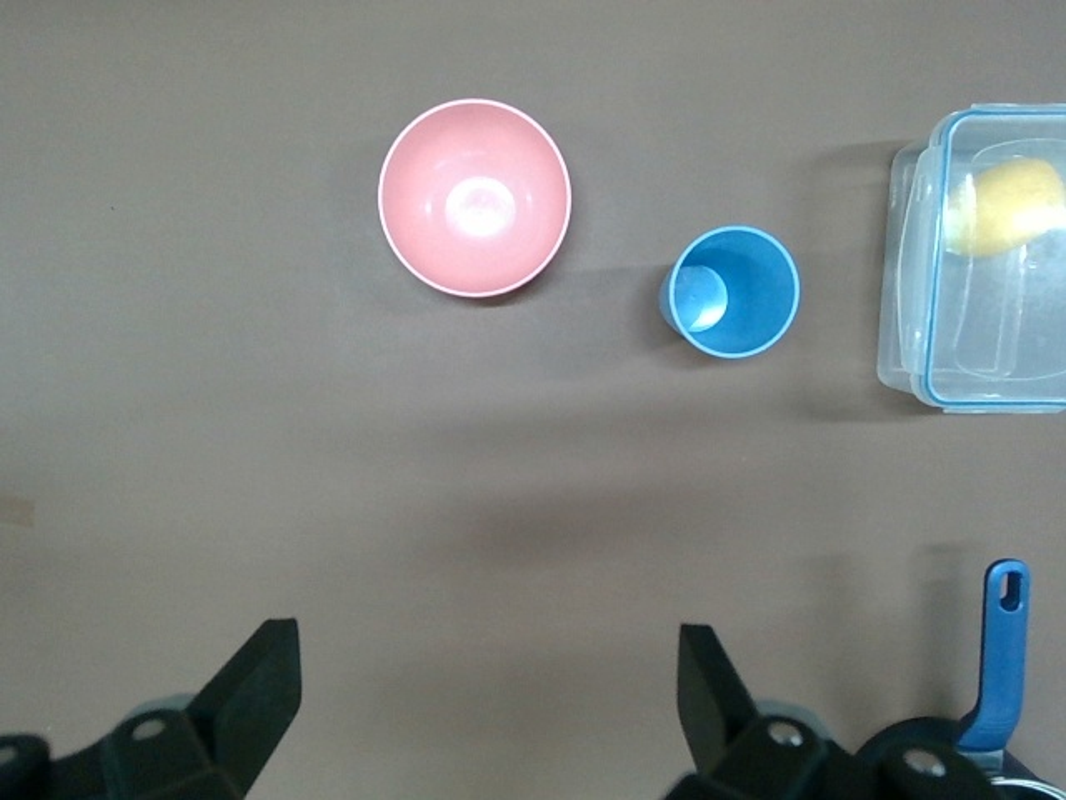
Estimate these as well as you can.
Tell me if the pink bowl would slide into a 19 cm opening without touching the sides.
A. Yes
B. No
A.
Please report the distance between the lens and the blue cup.
A. 24.3 cm
B. 50.4 cm
B.
depth from camera for the pink bowl
A. 27.5 cm
B. 15.5 cm
C. 48.7 cm
D. 8.8 cm
C.
